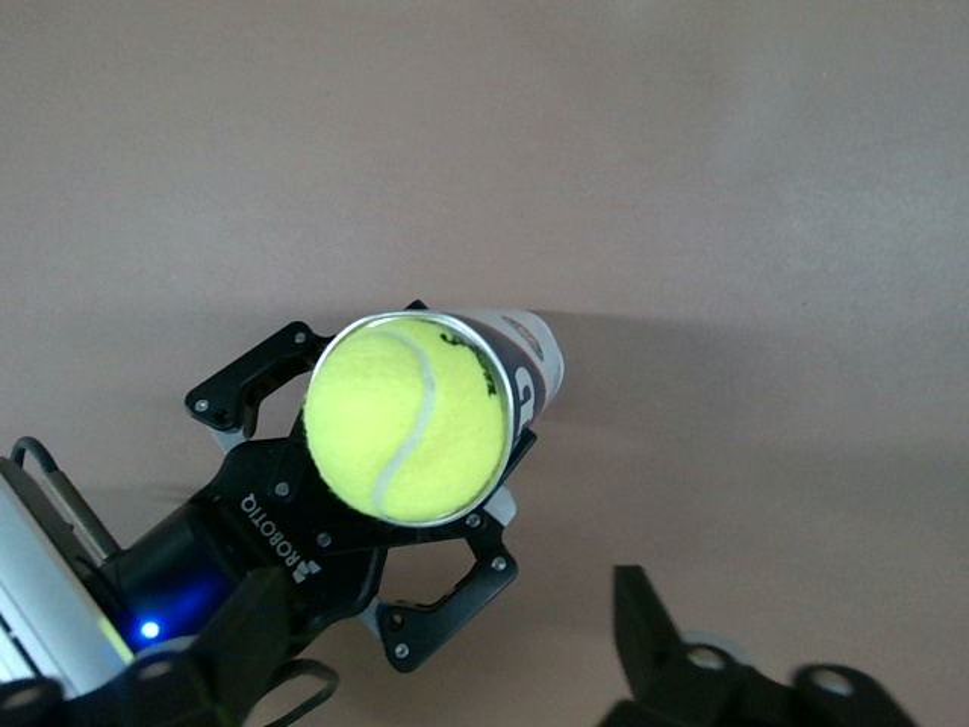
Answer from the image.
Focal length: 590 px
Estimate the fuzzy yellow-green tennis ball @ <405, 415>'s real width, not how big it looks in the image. roughly 2.5 in
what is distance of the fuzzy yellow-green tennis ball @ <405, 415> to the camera roughly 7.0 in
